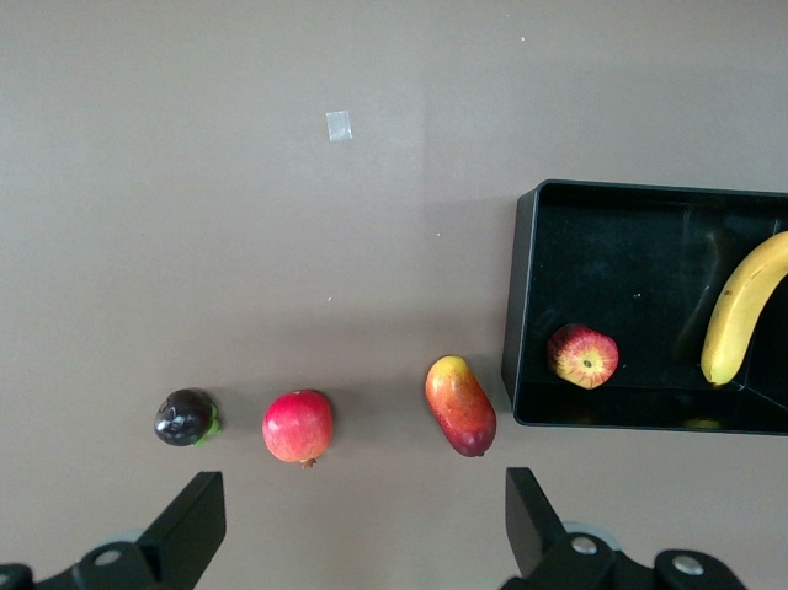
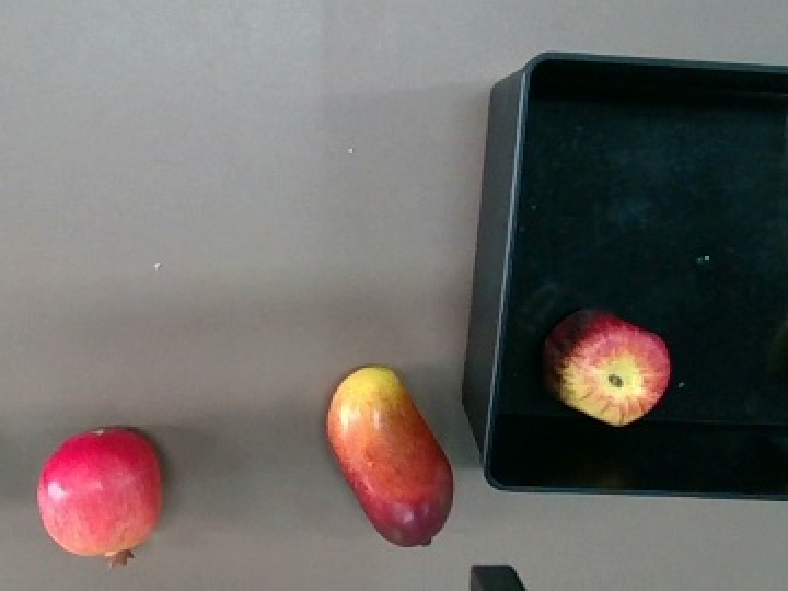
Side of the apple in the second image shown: right.
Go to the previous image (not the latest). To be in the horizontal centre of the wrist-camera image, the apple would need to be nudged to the left.
